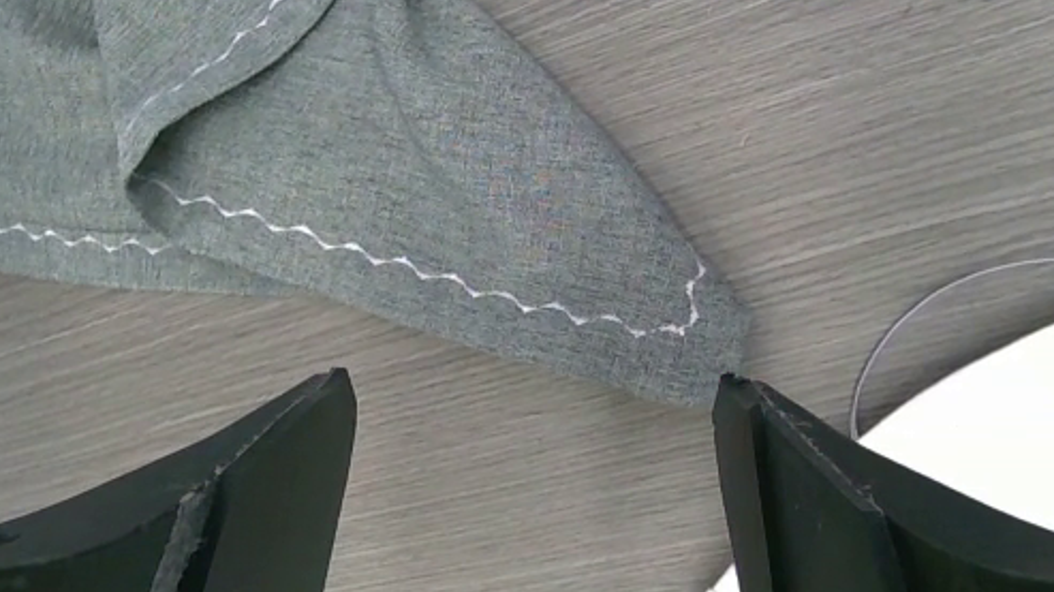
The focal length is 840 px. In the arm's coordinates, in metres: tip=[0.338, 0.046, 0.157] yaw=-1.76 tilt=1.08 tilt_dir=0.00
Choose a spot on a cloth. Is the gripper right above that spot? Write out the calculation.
Cloth: pixel (178, 67)
Going straight down, the gripper lands at: (684, 420)
Error right in the picture ≈ -0.205 m
Error up in the picture ≈ 0.147 m
Picture right, in the arm's axes = (cos(yaw), sin(yaw)) = (cos(-1.76), sin(-1.76)) = (-0.188, -0.982)
Picture up, in the arm's axes = (-sin(yaw), cos(yaw)) = (0.982, -0.188)
Move = error right · picture right + error up · picture up = -0.205 · (-0.188, -0.982) + 0.147 · (0.982, -0.188) = (0.183, 0.174) m
Goal = tip + move = (0.338, 0.046) + (0.183, 0.174) = (0.521, 0.220) m
Distance to move = √(0.183² + 0.174²) = 0.253 m
Lined up (within 0.02 m)? 0.253 ≥ 0.02, so no
